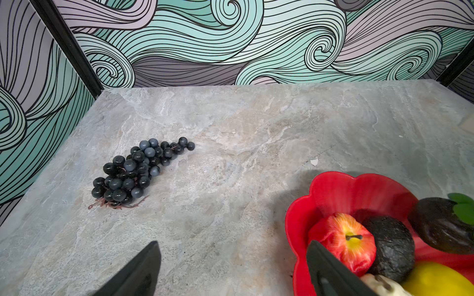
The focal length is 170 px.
If this photo were rotated a quarter turn clockwise, would the dark avocado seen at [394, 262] end up above or below the dark round fruit seen at [97, 182]?
below
If a loop walks image rows from top to bottom, which of the reddish fruit seen at [346, 238] or the dark round fruit seen at [97, 182] does it hit first?
the dark round fruit
If the gripper sweeps from the far left of the camera view to the far right, does it pass the reddish fruit seen at [346, 238] before or after passing its current position?
after
Adding atmospheric haze in post, where far objects fade toward gray, which of the dark round fruit seen at [97, 182] or the reddish fruit seen at [346, 238] would fade more toward gray?
the dark round fruit
If this image were displayed normally, would the reddish fruit seen at [346, 238] show up on the left or right half?
right
Which statement about distance from the camera is false: the dark round fruit seen at [97, 182] is nearer or the reddish fruit seen at [346, 238] is nearer?
the dark round fruit is nearer
